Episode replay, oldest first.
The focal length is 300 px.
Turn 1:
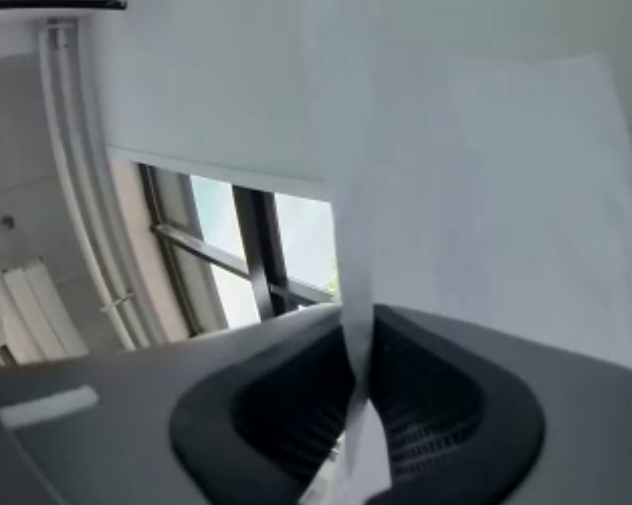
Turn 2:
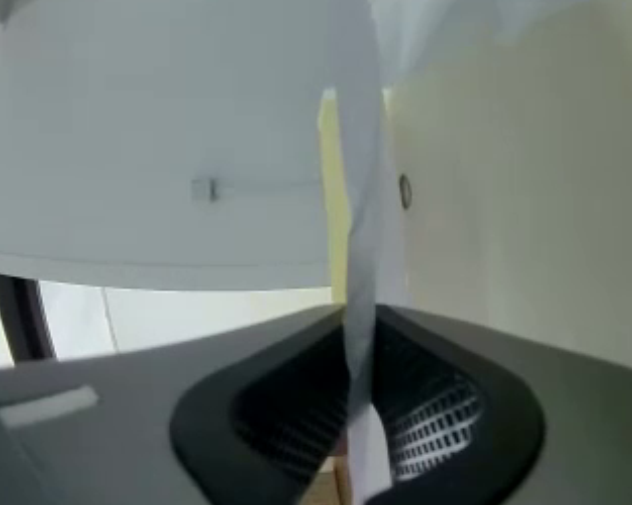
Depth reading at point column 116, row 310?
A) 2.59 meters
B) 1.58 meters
B

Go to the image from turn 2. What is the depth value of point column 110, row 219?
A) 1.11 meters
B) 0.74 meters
A

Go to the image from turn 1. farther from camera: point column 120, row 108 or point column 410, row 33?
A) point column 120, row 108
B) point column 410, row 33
A

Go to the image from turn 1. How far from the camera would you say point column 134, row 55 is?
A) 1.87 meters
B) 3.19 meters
A

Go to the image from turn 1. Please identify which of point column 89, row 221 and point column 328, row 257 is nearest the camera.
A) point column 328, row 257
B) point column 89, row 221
A

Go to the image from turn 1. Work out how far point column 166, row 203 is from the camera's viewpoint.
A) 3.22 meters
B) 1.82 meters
A

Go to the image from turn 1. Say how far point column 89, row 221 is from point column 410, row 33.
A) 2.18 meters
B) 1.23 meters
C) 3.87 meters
C

